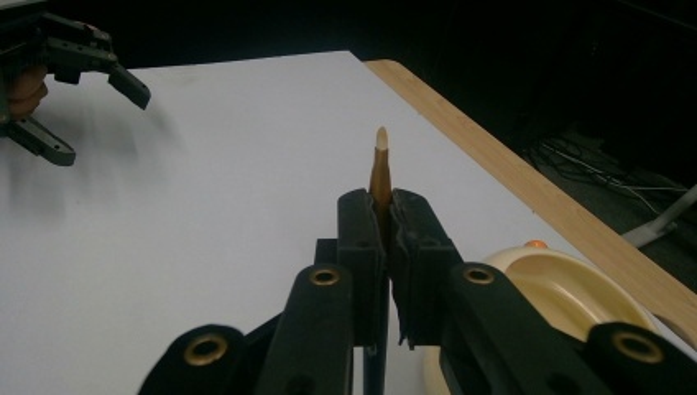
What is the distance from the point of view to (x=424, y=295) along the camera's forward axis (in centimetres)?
7.6

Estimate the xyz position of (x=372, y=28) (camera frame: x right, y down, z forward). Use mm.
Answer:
(92, -630, 1334)

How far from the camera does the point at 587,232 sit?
15.88 inches

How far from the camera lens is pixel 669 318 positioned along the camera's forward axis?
33.4cm

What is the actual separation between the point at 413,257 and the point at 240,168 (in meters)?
0.31

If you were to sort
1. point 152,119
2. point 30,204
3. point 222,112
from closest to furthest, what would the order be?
point 30,204 → point 152,119 → point 222,112

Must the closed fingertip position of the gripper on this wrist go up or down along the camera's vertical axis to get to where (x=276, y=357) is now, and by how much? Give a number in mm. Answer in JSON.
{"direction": "down", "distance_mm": 16}

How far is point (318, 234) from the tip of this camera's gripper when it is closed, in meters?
0.21

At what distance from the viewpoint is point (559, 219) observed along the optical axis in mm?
410

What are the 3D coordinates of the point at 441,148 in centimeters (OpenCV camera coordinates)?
(11.5, -5.9, 44.1)

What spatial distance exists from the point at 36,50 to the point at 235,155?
0.590ft

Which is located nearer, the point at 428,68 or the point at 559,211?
the point at 559,211

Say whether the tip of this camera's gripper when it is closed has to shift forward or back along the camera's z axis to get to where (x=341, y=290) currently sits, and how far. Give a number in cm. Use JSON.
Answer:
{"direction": "back", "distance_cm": 4.7}

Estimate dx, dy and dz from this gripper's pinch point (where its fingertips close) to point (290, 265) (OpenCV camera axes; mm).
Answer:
(-55, 49, 176)

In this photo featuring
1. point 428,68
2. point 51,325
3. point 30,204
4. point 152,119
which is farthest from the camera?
point 428,68

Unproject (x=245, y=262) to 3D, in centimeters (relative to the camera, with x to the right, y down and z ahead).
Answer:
(-8.1, 5.2, 28.3)

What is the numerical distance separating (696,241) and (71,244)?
203.7cm

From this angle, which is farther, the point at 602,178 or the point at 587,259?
the point at 602,178

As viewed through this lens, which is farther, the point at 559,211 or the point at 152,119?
the point at 559,211

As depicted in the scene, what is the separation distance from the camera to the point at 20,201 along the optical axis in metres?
0.29

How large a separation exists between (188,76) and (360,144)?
24.4 cm

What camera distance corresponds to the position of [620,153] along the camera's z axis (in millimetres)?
1770

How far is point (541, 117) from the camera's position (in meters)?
1.53

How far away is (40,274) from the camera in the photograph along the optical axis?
250 millimetres

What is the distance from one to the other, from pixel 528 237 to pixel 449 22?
126.2 centimetres

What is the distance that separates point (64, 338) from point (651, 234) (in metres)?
1.80

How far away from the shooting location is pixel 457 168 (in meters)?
0.42
